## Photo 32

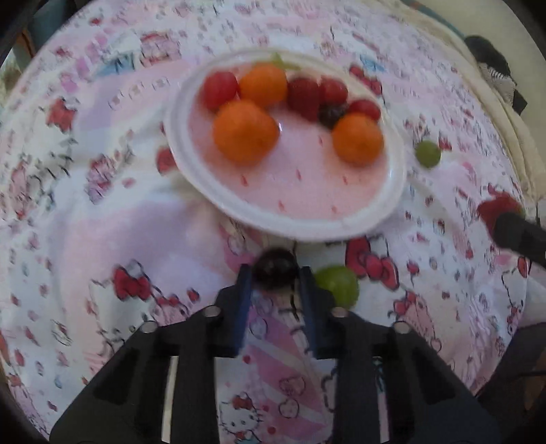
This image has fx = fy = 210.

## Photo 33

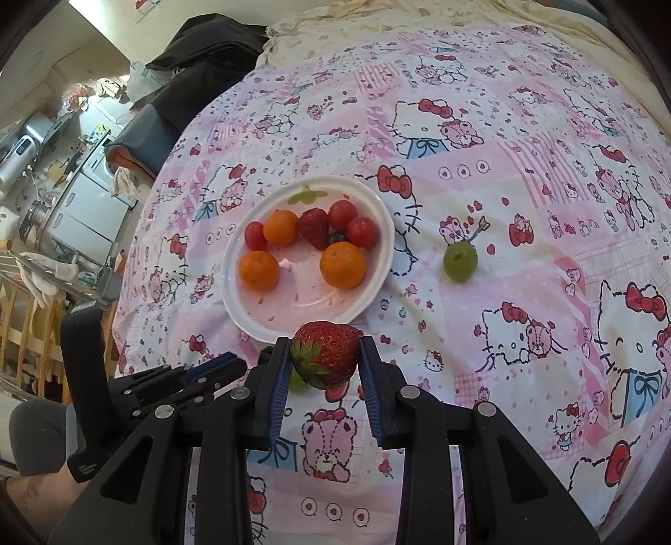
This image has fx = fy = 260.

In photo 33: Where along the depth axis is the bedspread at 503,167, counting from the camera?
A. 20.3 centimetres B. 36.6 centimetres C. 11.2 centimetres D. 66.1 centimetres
A

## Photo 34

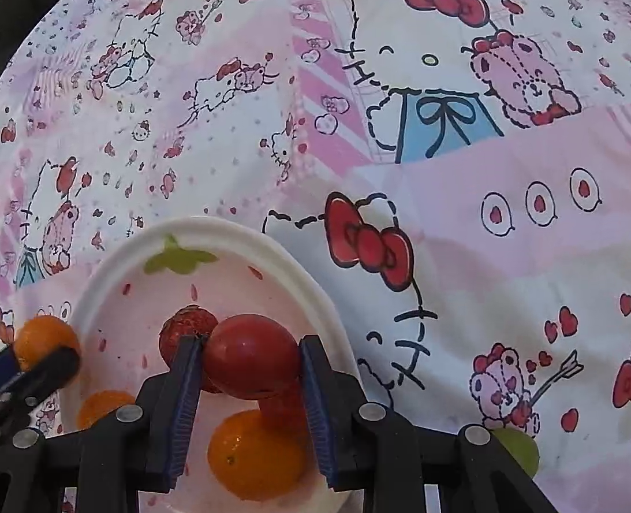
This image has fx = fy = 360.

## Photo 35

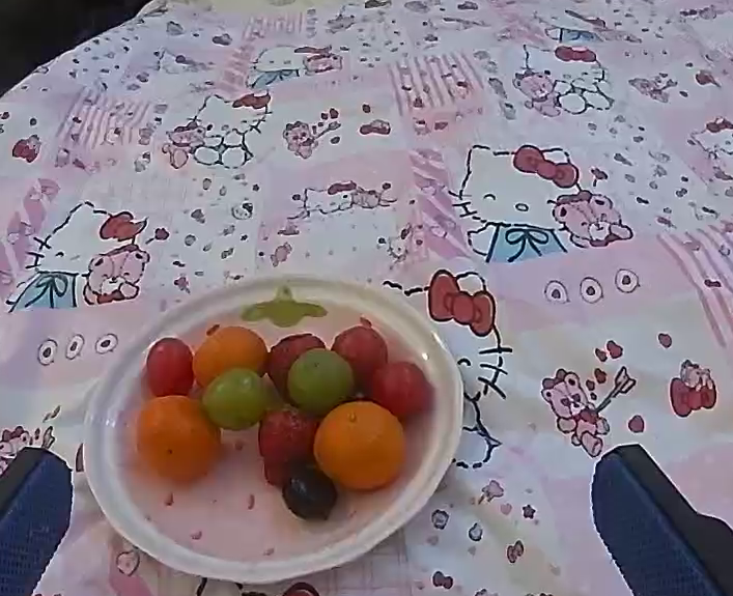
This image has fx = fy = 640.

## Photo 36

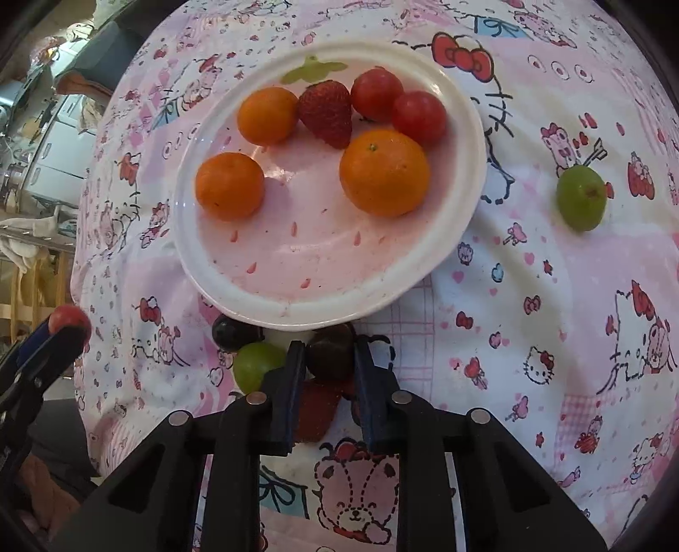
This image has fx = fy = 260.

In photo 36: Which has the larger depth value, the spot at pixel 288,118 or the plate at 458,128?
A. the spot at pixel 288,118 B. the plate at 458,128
A

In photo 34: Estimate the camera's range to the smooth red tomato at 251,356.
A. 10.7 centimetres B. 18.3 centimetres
A

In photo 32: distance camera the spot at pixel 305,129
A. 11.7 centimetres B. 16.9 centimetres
B

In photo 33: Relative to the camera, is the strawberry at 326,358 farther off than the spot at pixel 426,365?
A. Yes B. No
B

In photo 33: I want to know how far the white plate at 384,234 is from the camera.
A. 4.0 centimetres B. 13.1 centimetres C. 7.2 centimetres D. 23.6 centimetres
D

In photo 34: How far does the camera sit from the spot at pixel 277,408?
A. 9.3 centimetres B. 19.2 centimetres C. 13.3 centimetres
C

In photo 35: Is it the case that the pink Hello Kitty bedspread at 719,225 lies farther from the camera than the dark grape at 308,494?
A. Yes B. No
A

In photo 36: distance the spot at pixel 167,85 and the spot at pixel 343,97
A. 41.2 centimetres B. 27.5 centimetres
B

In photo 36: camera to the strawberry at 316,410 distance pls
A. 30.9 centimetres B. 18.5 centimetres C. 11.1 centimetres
C

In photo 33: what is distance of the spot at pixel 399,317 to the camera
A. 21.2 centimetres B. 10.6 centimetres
A

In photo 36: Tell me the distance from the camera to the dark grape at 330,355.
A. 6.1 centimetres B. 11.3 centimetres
B

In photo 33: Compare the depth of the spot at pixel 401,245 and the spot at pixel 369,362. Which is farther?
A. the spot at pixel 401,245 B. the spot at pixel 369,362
A

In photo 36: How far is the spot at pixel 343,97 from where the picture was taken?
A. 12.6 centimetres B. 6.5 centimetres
A

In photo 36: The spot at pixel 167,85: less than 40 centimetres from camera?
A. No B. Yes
B

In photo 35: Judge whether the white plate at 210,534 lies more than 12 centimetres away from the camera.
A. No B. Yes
B

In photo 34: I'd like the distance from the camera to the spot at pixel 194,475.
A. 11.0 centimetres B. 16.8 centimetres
B

